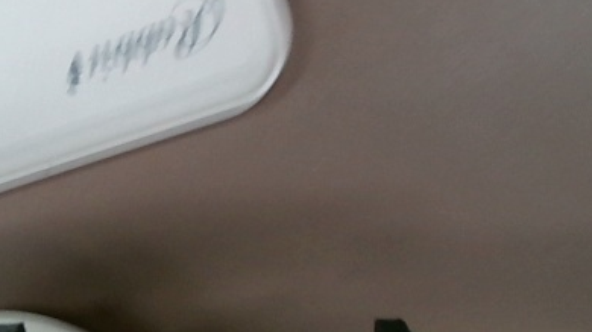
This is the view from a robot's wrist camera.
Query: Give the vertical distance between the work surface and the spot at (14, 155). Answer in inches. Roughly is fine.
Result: 0 inches.
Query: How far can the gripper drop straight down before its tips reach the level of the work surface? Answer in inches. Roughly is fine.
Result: 4 inches.
